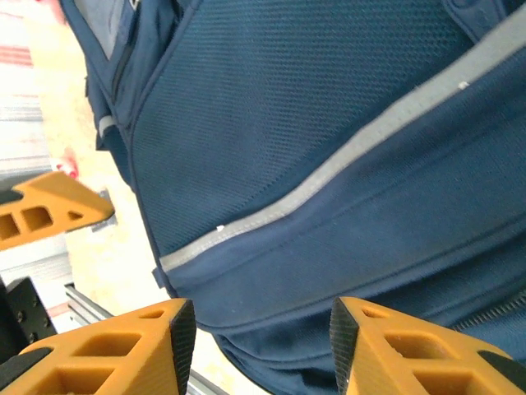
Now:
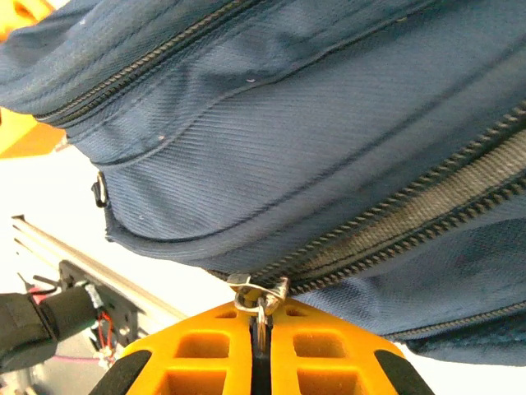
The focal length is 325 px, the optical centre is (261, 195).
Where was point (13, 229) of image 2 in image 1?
[66, 296]
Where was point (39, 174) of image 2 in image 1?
[82, 248]
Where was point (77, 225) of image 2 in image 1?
[116, 295]
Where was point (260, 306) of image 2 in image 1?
moved
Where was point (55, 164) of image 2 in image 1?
[94, 240]
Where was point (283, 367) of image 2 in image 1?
on the gripper
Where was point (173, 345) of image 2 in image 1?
on the gripper
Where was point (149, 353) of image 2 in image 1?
on the gripper
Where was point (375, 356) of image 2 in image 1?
on the gripper
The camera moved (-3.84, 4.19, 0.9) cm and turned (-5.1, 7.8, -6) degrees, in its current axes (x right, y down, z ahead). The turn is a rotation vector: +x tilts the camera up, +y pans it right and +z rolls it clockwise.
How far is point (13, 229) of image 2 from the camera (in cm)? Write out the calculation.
In image 1: (66, 296)
Lens distortion: small
Corrected for the turn = (66, 296) rotated by (5.1, -7.8, 6) degrees = (-4, 249)
Parallax in y = 249 - 229 = 20 px
Pixels from centre = 249 - 195 = 54 px
Depth = (focal length * move down - pixels from centre * move ahead) / parallax = (325 * 4.19 - 54 * 0.9) / 20 = (1361.75 - 48.6) / 20 = 1313.15 / 20 = 65.7 cm
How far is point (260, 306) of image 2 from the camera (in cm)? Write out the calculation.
In image 1: it moved, so can't triangulate
Depth ~ 8.0 cm
